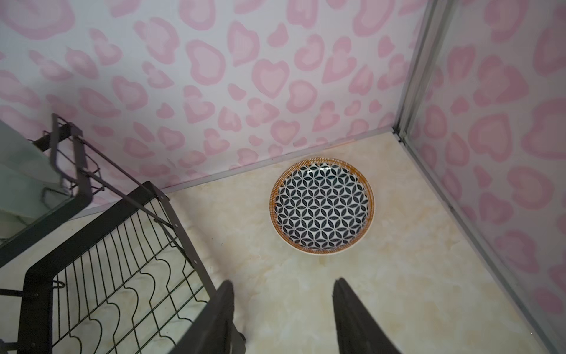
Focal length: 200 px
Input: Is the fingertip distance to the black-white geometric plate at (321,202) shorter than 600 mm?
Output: yes
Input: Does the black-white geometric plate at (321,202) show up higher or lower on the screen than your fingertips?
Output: higher
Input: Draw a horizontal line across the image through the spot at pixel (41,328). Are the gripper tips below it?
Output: no
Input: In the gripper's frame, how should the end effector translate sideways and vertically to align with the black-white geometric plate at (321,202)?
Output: 83 mm right and 142 mm down
